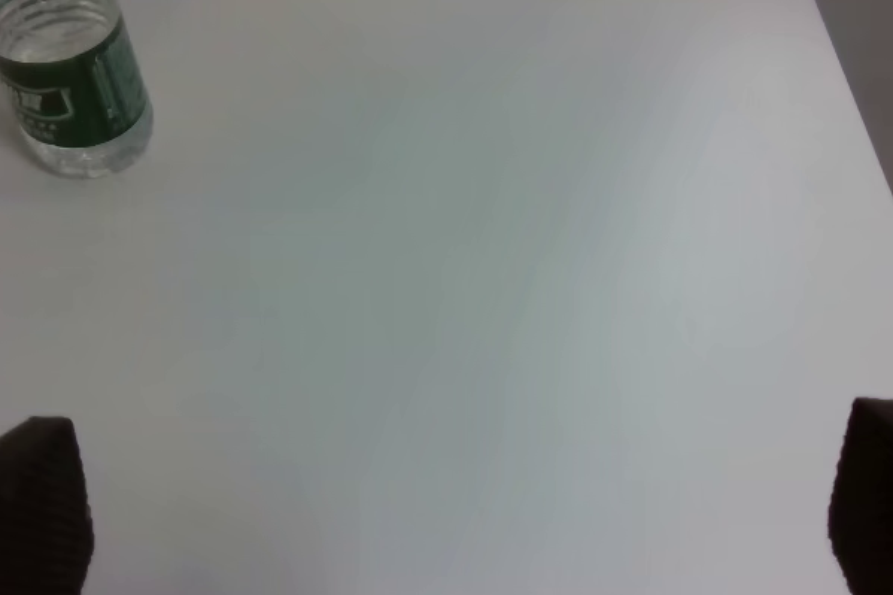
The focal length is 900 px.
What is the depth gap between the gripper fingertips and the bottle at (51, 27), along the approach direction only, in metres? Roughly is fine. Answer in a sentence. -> The forward offset of the bottle at (51, 27) from the gripper's fingertips along the gripper's axis is 0.28 metres.
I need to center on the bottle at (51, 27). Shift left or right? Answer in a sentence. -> From the hand's current position, the bottle at (51, 27) is to the left.
